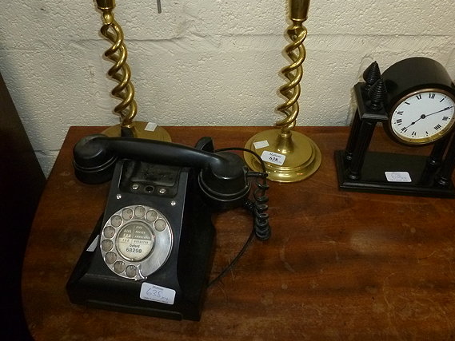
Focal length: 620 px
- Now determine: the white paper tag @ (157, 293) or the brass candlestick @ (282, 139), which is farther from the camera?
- The brass candlestick
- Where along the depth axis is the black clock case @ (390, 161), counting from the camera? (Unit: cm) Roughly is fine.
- 89 centimetres
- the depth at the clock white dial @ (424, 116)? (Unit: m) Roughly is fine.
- 0.78 metres
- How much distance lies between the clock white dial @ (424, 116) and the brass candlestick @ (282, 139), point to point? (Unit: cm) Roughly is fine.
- 20 centimetres
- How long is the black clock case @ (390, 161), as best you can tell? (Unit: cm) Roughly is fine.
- 19 centimetres
